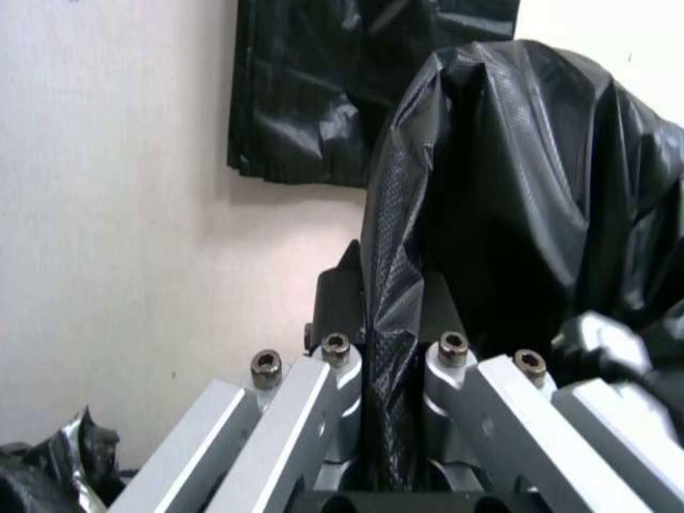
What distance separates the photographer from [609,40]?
51.3 cm

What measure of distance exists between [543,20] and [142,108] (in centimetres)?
51.7

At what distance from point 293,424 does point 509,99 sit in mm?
120

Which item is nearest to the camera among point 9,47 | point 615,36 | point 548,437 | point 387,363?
point 548,437

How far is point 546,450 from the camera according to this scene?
0.063 metres

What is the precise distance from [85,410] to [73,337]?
0.091m

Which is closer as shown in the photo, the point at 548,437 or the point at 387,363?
the point at 548,437

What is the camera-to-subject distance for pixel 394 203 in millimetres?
115

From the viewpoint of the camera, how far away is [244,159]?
376mm

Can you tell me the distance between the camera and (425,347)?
0.324 ft

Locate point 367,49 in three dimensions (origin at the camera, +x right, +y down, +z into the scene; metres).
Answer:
(0.026, -0.179, 0.397)

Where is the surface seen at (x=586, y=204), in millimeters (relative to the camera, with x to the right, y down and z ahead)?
(102, -17, 147)

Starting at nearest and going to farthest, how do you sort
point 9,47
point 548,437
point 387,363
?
point 548,437 → point 387,363 → point 9,47

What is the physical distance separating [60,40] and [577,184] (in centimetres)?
45.0

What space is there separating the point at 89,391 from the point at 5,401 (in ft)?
0.283

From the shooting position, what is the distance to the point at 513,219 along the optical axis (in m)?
0.139

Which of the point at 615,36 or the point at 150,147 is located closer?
the point at 150,147

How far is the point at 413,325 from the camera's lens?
0.101 metres

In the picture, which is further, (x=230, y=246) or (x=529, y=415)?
(x=230, y=246)

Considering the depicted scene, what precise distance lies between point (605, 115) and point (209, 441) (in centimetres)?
17.5

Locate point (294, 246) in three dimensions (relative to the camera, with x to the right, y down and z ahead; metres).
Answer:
(-0.066, -0.013, 0.463)

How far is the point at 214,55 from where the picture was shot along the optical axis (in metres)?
0.381

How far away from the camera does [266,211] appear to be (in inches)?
17.40
